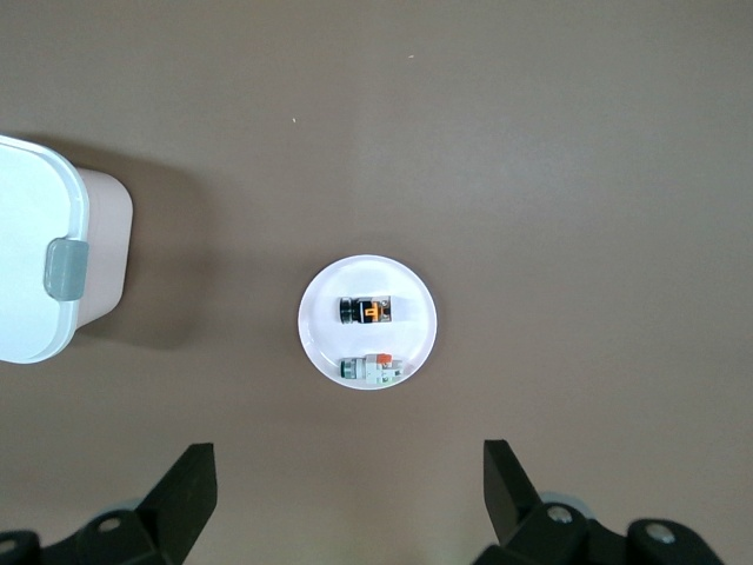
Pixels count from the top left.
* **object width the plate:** 18.5 centimeters
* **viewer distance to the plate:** 62.0 centimeters
